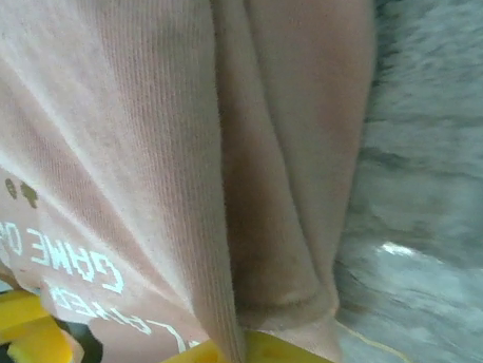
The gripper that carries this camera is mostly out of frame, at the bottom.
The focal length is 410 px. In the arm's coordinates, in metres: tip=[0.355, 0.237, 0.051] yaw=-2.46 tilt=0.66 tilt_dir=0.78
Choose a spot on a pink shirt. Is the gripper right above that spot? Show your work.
Pink shirt: at (160, 136)
Going straight down, the gripper lands at: (268, 325)
Offset right in the image ≈ -0.012 m
Offset up in the image ≈ 0.051 m
Image right, in the arm's axes = (cos(yaw), sin(yaw)) = (cos(-2.46), sin(-2.46)) = (-0.777, -0.630)
Image up, in the arm's axes = (-sin(yaw), cos(yaw)) = (0.630, -0.777)
Move = offset right × image right + offset up × image up = -0.012 × (-0.777, -0.630) + 0.051 × (0.630, -0.777) = (0.041, -0.032) m
New position = tip + move = (0.355, 0.237) + (0.041, -0.032) = (0.396, 0.205) m
Distance to move = √(0.041² + (-0.032)²) = 0.052 m
Lined up (within 0.02 m)? 0.052 ≥ 0.02, so no
